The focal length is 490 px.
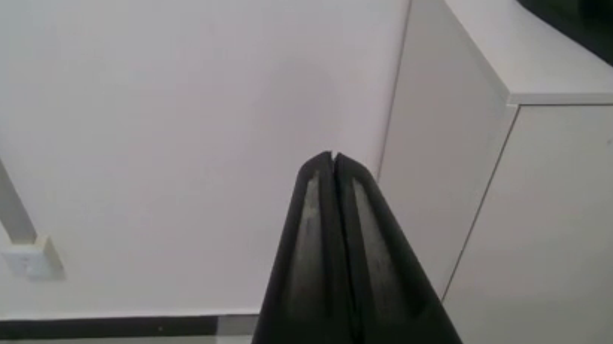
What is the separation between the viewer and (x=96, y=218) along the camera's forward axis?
2.692 ft

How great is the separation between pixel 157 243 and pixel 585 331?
676 millimetres

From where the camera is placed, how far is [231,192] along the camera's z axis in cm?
80.5

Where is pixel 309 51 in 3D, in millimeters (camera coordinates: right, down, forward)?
(2, -158, 650)

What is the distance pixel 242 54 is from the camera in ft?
2.12

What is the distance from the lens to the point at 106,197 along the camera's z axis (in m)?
0.79

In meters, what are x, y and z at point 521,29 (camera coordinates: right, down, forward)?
(0.190, -0.127, 0.446)

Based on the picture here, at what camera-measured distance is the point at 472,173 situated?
0.43 m

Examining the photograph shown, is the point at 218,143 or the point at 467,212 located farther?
the point at 218,143

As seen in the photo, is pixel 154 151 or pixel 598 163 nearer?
pixel 598 163

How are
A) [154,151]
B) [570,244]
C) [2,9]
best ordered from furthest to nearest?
[154,151] → [2,9] → [570,244]

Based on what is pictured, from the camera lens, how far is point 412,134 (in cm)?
60.5

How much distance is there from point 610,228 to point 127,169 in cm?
63.7

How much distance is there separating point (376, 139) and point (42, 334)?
32.74 inches

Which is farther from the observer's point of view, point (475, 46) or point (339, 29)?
point (339, 29)

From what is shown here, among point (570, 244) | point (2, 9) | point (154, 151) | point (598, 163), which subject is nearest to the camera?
point (598, 163)

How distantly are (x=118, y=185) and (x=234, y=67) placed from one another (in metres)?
0.29

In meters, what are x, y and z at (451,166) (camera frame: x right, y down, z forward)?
(0.139, -0.005, 0.483)

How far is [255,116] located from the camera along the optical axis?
71.1cm

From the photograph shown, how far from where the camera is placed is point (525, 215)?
1.431 feet

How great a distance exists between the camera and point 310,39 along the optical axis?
2.099ft

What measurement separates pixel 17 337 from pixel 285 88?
0.84 metres

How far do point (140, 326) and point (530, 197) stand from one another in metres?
0.88
